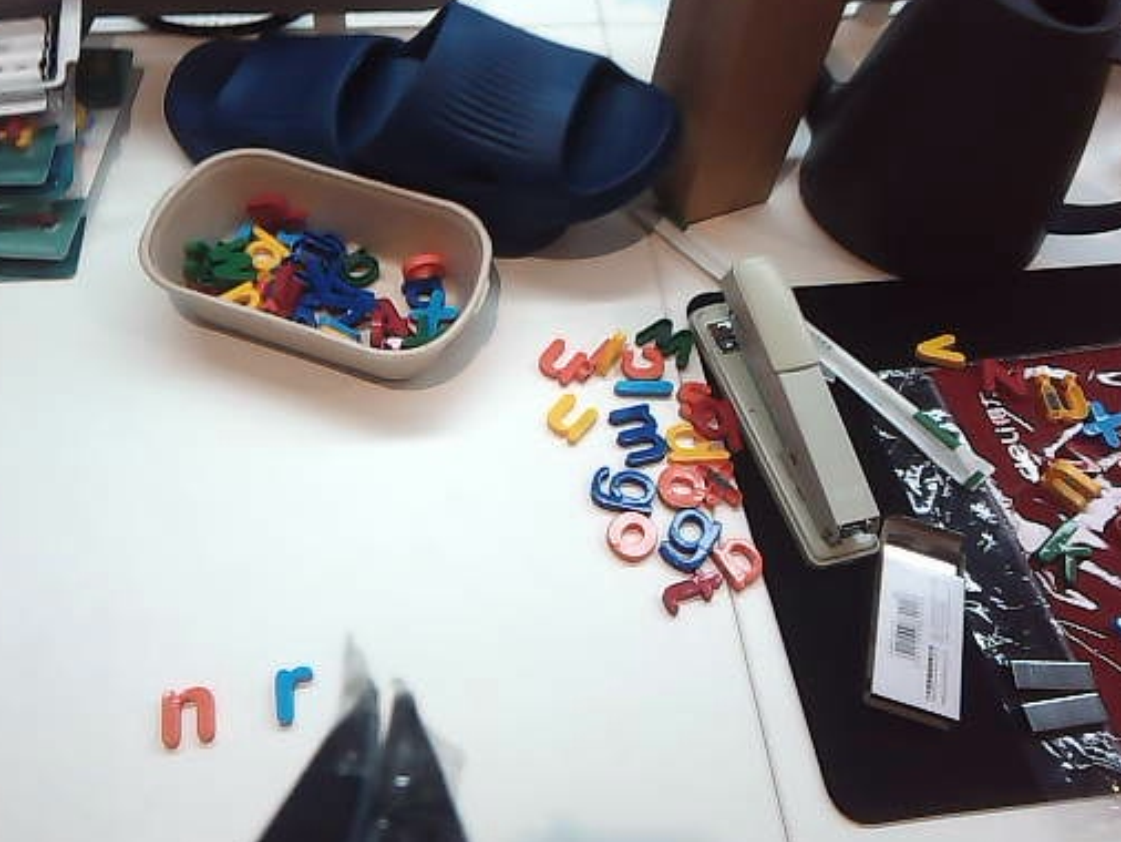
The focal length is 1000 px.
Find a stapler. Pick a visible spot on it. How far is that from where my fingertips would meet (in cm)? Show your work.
Where the fingertips would meet: at (381, 712), depth ≈ 9.6 cm
Stapler: at (756, 344), depth ≈ 51.8 cm
Forward = object depth − fingertip depth = 51.8 − 9.6 = 42.2 cm
Right of the fingertips ≈ 15.3 cm
Down from the fingertips ≈ -2.5 cm
Total distance = √(forward² + right² + down²) = √(42.2² + 15.3² + (-2.5)²) = 45.0 cm
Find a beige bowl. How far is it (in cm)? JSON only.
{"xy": [382, 218], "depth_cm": 59.2}
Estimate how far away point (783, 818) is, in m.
0.428
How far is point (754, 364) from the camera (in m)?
0.533
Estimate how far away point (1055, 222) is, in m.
0.585
